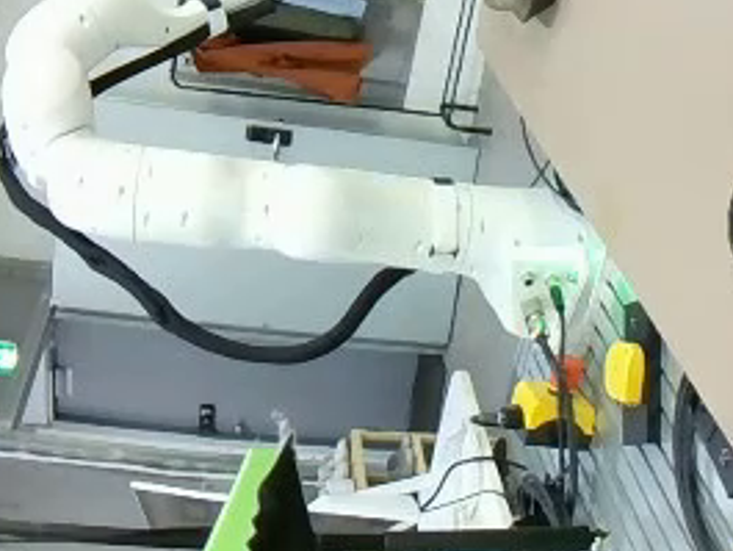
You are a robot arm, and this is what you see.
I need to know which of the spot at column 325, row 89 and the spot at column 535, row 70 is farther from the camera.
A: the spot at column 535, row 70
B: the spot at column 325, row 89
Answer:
B
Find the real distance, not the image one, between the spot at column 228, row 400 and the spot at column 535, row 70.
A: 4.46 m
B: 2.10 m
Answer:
A
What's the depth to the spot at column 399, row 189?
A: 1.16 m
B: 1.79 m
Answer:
A
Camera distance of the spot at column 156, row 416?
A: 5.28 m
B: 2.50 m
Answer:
A
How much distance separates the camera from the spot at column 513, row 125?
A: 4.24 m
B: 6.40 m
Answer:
A
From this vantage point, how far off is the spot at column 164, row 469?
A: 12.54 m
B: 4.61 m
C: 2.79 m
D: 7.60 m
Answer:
B
